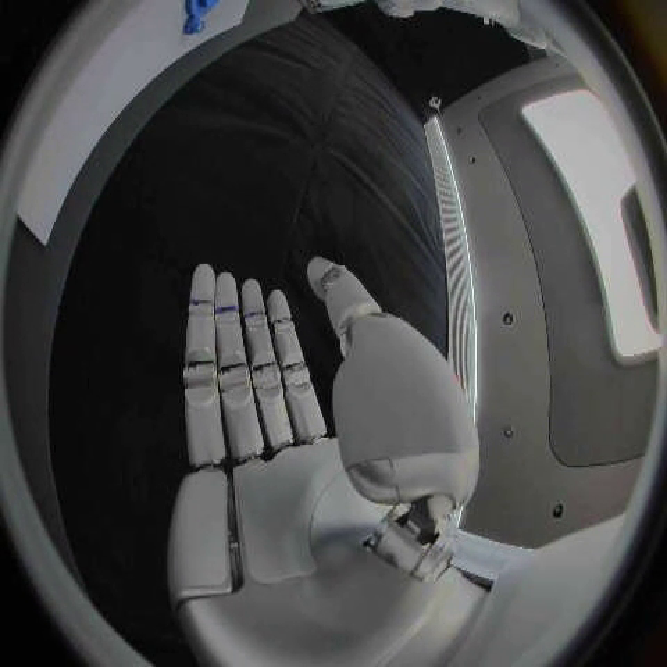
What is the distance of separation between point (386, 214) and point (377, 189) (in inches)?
5.69

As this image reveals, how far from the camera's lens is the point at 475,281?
1307 millimetres

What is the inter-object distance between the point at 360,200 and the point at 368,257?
276 millimetres

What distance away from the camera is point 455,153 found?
1.587 meters

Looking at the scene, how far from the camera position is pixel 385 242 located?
102.9cm

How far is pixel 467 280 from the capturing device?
1.376 meters

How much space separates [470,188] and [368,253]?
1635mm

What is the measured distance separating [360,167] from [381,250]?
44.6cm

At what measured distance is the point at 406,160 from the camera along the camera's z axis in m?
1.380

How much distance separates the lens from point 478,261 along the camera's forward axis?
4.261 feet

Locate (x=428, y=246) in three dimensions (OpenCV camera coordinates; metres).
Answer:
(0.851, -0.583, 1.388)

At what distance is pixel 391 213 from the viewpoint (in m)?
1.100

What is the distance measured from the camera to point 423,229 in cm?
136.5

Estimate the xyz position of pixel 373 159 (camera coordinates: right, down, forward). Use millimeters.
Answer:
(312, -953, 1058)

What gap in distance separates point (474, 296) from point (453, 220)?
74.3cm

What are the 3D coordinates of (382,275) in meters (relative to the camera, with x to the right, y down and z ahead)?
(0.301, -0.249, 0.980)

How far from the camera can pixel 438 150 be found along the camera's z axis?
179.2 centimetres

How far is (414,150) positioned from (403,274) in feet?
4.830
